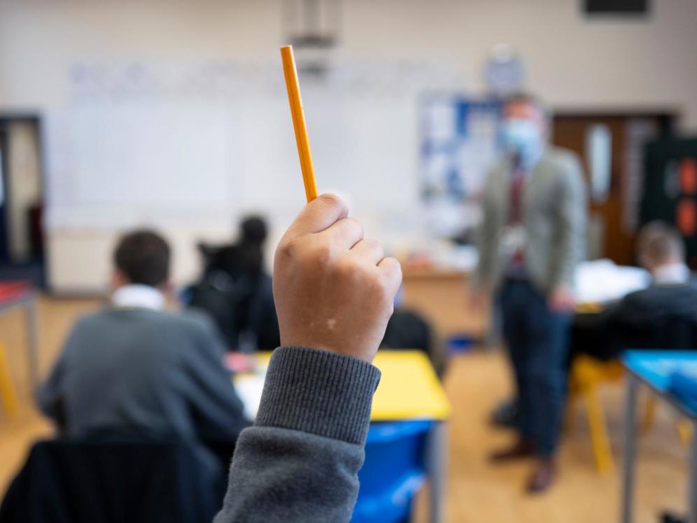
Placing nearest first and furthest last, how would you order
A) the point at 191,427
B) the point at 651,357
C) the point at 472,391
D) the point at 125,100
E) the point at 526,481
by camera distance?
the point at 191,427
the point at 651,357
the point at 526,481
the point at 472,391
the point at 125,100

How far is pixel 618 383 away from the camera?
420 centimetres

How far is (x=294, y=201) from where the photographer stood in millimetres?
7142

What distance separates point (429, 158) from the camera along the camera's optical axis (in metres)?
7.02

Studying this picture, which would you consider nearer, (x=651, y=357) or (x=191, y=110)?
(x=651, y=357)

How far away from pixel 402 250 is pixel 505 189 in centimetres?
225

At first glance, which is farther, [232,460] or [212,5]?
[212,5]

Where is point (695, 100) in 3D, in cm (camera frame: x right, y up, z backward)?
(341, 159, -697)

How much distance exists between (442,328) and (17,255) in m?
7.98

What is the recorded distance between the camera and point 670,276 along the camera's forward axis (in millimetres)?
2967

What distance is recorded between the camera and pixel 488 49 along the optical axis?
6.93 meters

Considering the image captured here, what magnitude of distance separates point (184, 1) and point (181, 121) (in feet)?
3.89

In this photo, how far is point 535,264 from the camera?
2806mm

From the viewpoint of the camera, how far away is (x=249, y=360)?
7.64 feet

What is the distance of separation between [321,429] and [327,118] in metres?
6.63

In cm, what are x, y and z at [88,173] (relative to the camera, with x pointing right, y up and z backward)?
(-265, 89, -693)

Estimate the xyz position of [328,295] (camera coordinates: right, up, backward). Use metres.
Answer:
(-0.01, -0.02, -0.50)

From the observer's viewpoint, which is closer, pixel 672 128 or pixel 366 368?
pixel 366 368

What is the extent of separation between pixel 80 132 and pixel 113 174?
0.53 meters

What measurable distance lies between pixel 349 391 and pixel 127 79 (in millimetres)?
7013

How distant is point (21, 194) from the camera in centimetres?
1039

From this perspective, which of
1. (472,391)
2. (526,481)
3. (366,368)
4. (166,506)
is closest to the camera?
(366,368)

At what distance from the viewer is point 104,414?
5.44 feet
